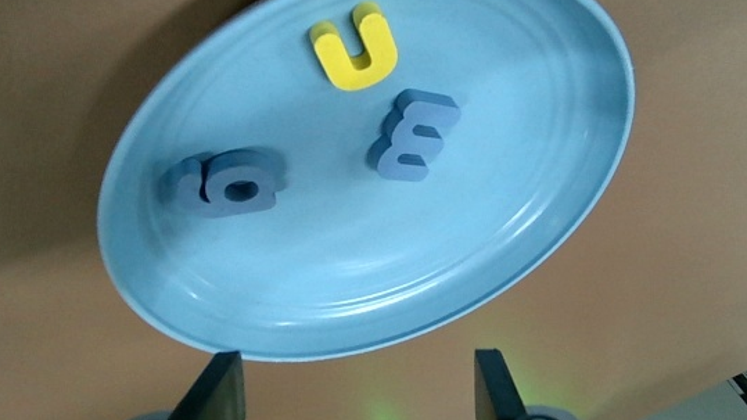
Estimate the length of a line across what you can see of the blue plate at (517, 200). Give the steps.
Real span: about 18.1 cm
Edge pixels: (109, 272), (623, 39)
Span in pixels = sqrt((623 - 109)^2 + (272 - 39)^2) = 564 px
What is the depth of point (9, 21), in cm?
13.5
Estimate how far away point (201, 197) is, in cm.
18.2
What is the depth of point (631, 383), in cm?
56.6
